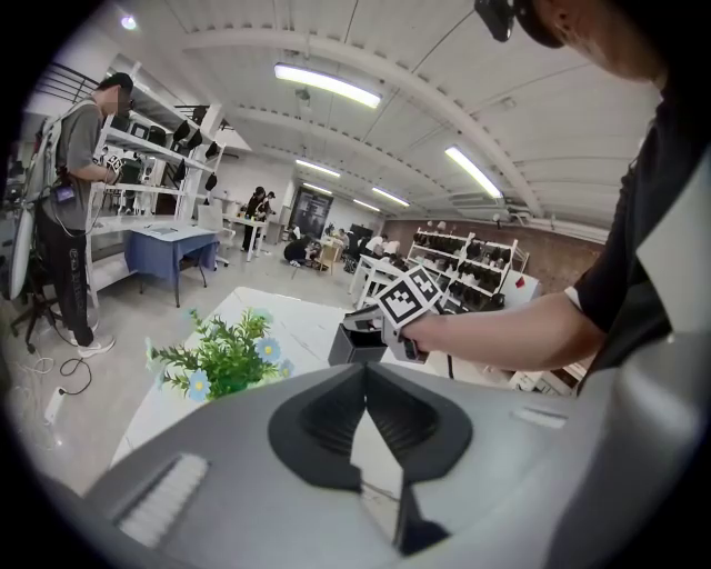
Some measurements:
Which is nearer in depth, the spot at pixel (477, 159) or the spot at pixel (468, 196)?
spot at pixel (477, 159)
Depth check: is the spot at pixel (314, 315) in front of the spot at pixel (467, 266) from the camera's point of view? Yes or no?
yes
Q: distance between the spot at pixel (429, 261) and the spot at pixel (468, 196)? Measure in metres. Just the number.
1.85
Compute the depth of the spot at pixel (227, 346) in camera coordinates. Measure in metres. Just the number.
0.17
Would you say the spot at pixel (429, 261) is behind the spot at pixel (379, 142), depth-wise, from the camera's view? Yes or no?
yes
